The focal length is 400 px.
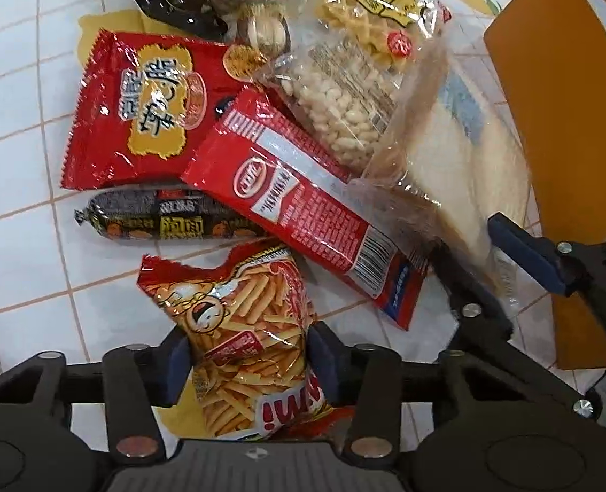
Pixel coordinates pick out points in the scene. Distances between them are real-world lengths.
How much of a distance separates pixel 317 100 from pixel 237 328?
4.42 inches

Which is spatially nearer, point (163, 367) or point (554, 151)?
point (163, 367)

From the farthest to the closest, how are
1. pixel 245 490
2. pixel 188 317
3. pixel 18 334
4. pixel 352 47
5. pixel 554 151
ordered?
pixel 554 151
pixel 352 47
pixel 18 334
pixel 188 317
pixel 245 490

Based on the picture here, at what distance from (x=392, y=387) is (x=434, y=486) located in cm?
3.2

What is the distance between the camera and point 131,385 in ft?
0.26

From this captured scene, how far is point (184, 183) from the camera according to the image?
17.4 centimetres

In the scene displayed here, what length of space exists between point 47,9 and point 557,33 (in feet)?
1.19

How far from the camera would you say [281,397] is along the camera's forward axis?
5.05 inches

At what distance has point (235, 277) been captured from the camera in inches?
5.44

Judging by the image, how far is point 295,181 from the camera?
0.18 metres

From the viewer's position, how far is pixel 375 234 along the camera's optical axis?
0.638ft

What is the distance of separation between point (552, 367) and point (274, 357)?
21.9cm

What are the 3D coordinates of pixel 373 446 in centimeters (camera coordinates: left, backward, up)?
(-1.3, -6.4, -3.5)

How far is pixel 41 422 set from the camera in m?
0.06

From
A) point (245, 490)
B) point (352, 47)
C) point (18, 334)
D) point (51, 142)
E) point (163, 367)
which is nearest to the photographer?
point (245, 490)

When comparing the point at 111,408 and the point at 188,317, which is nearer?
the point at 111,408

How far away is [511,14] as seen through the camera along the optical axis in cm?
25.8

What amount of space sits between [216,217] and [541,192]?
0.23 metres

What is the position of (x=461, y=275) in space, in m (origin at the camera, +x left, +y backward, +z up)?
(-0.073, -0.171, -0.014)

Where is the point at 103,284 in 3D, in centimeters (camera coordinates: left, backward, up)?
(9.3, -17.1, -1.9)

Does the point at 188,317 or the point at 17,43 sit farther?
the point at 17,43

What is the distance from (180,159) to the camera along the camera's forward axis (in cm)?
17.3

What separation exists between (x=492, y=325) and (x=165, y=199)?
0.474 feet
